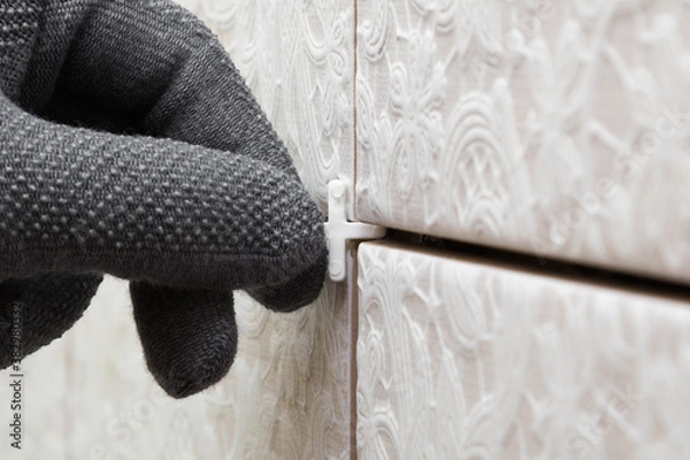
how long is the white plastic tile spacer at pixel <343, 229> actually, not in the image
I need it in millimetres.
It comes to about 19 millimetres.
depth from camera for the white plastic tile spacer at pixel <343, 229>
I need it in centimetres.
26.2 centimetres.
